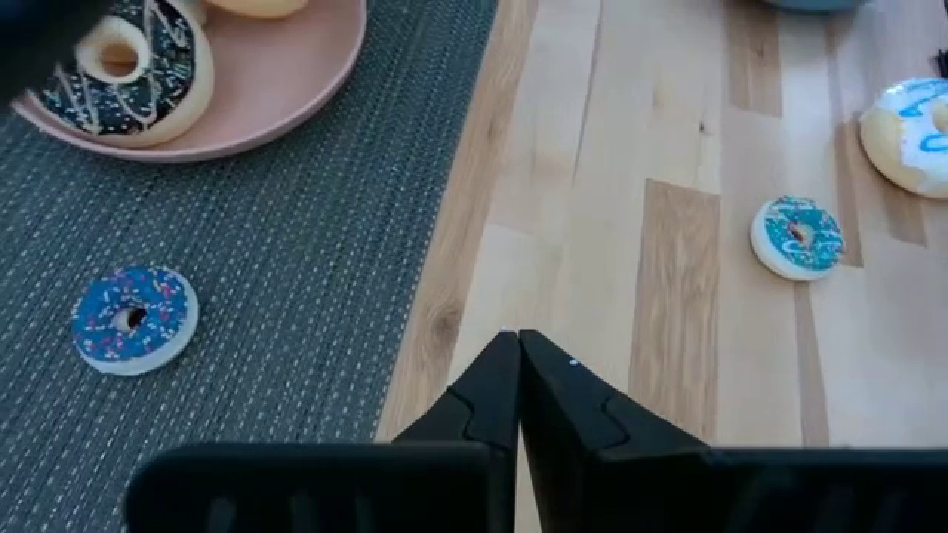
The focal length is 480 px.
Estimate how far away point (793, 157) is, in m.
0.305
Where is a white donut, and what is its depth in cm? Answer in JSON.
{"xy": [904, 125], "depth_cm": 28.7}
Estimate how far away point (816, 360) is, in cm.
25.2
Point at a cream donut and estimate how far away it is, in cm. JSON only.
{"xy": [129, 110], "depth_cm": 23.1}
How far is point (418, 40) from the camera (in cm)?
31.1
